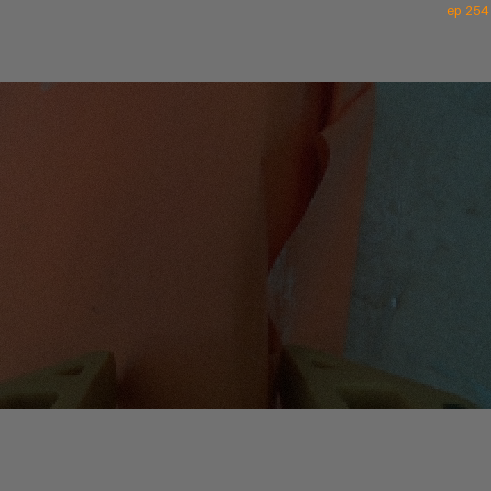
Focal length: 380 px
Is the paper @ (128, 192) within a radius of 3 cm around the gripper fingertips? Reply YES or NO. NO
